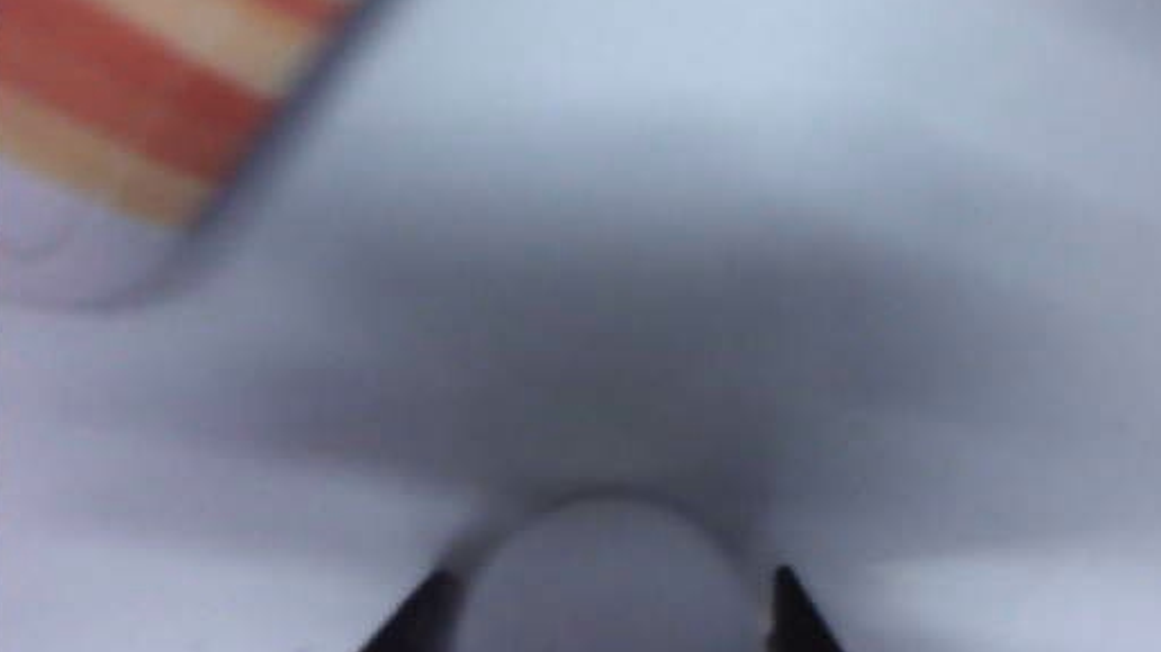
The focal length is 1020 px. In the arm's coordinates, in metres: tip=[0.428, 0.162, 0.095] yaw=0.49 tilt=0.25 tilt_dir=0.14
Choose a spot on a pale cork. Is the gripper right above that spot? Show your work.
Pale cork: pixel (606, 603)
Going straight down, the gripper lands at: (621, 583)
Gap right in the image: about -0.002 m
Gap up in the image: about 0.005 m
Image right, in the arm's axes = (cos(yaw), sin(yaw)) = (cos(0.49), sin(0.49)) = (0.882, 0.471)
Image up, in the arm's axes = (-sin(yaw), cos(yaw)) = (-0.471, 0.882)
Move = gap right * image right + gap up * image up = -0.002 * (0.882, 0.471) + 0.005 * (-0.471, 0.882) = (-0.004, 0.003) m
Target = tip + move = (0.428, 0.162) + (-0.004, 0.003) = (0.424, 0.165) m
Distance to move = sqrt((-0.004)^2 + 0.003^2) = 0.005 m
Lined up (within 0.02 m)? 0.005 < 0.02, so yes
